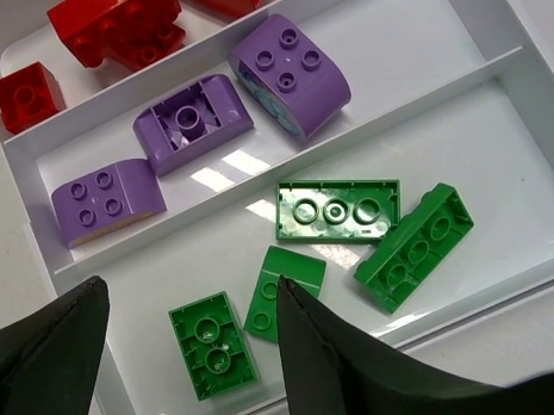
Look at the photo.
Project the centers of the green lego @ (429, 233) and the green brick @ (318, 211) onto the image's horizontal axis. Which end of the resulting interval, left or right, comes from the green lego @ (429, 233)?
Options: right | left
right

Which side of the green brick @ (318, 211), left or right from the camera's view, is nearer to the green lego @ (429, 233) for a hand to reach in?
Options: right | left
right

